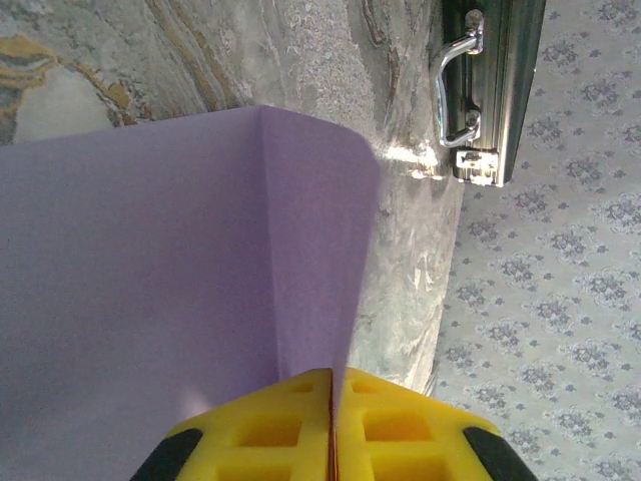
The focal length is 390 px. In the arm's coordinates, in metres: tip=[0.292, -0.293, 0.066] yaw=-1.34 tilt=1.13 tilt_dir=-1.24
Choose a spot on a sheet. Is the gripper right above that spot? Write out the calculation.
Sheet: pixel (150, 281)
Spot straight below the gripper: (180, 338)
Offset right in the picture ≈ -0.007 m
Offset up in the picture ≈ 0.021 m
Picture right, in the arm's axes = (cos(yaw), sin(yaw)) = (cos(-1.34), sin(-1.34)) = (0.229, -0.973)
Picture up, in the arm's axes = (-sin(yaw), cos(yaw)) = (0.973, 0.229)
Move = offset right * picture right + offset up * picture up = -0.007 * (0.229, -0.973) + 0.021 * (0.973, 0.229) = (0.019, 0.012) m
Goal = tip + move = (0.292, -0.293) + (0.019, 0.012) = (0.311, -0.281) m
Length of the move = sqrt(0.019^2 + 0.012^2) = 0.022 m
Lined up (within 0.02 m)? 0.022 >= 0.02, so no
